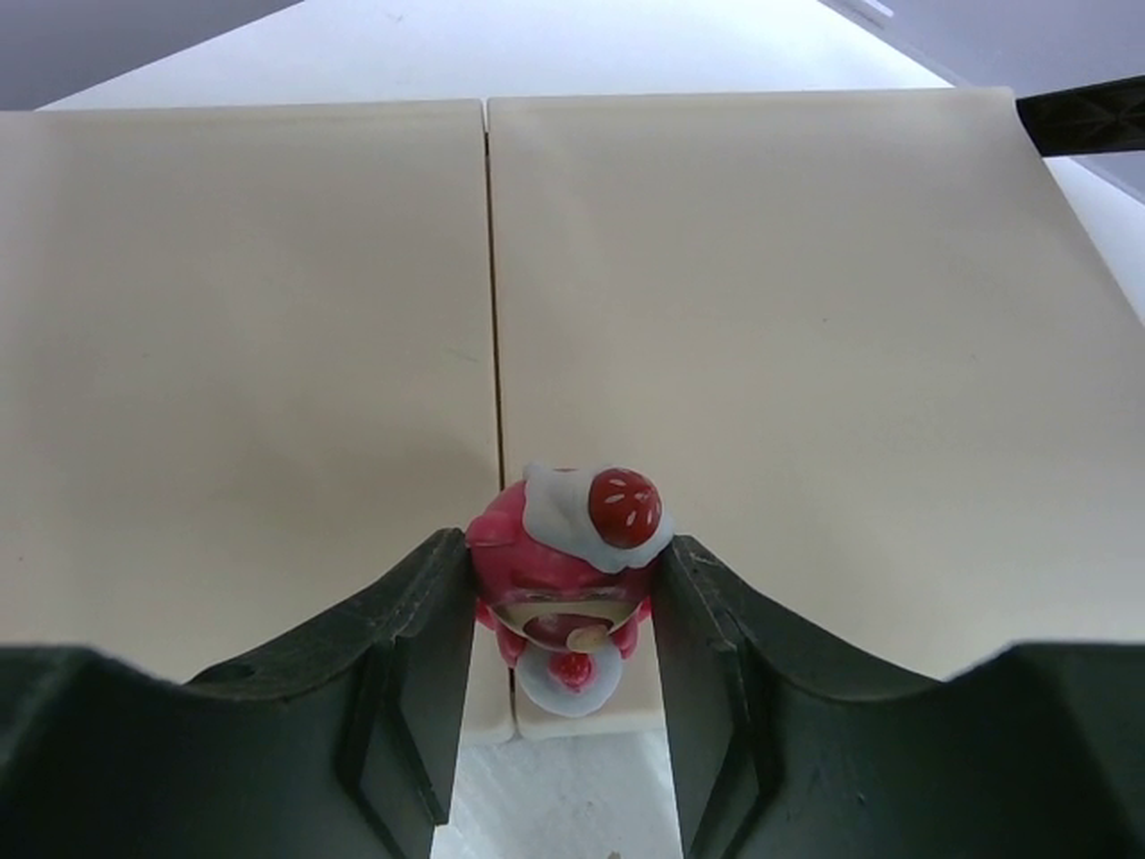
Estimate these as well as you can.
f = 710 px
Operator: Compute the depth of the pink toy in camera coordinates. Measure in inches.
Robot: 4.9 inches
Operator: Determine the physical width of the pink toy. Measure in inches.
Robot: 1.4 inches
